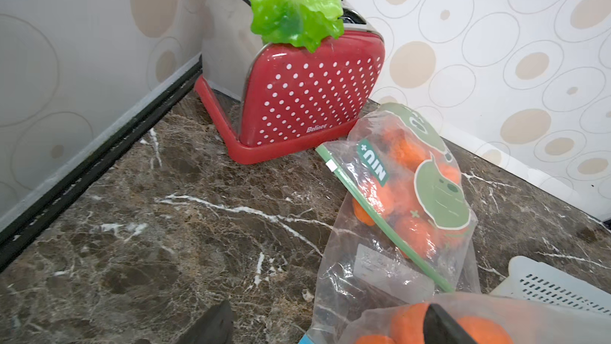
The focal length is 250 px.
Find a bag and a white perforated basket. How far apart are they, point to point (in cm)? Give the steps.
Bag: at (399, 238), depth ≈ 34.6 cm
White perforated basket: at (536, 282), depth ≈ 36.7 cm
Difference in the image plane ≈ 21.8 cm
Depth difference = 36.7 - 34.6 = 2.1 cm
Total distance = √(difference in the image plane² + depth difference²) = √(21.8² + 2.1²) = 21.9 cm
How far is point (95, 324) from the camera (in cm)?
24.3
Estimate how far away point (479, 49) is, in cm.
55.1
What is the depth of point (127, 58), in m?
0.377
